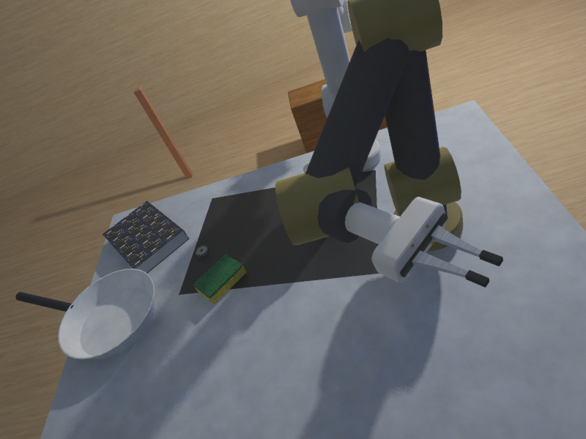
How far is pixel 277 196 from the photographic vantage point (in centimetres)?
66.8

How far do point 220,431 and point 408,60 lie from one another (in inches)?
27.25

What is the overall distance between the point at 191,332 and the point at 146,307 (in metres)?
0.158

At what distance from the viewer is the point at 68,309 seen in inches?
41.27

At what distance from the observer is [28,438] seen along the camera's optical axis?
1739 mm

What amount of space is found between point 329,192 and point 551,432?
0.459 metres

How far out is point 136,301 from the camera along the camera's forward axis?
1.056 m

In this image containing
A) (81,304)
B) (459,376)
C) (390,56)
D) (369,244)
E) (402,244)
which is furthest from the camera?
(81,304)

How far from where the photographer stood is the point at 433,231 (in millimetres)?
576

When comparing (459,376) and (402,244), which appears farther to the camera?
(459,376)

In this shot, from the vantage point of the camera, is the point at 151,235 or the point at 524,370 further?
the point at 151,235

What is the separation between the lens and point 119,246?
1.183 meters

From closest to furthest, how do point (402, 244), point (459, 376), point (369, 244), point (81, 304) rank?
point (402, 244)
point (459, 376)
point (369, 244)
point (81, 304)

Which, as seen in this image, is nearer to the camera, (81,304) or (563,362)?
(563,362)

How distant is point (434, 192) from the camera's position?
0.813 metres

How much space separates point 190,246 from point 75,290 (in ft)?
4.875

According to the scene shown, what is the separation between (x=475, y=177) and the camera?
1007 millimetres

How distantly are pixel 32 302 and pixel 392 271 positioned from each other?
0.946 metres

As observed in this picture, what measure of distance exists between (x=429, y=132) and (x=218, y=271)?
0.546 meters

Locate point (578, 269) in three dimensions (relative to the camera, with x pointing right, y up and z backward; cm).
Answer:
(50.1, -8.8, -77.3)

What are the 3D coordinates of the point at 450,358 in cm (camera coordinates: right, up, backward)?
(26.2, -23.2, -73.2)

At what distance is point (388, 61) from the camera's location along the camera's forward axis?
0.650 meters

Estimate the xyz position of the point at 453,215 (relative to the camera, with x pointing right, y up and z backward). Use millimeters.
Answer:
(328, 8, -901)
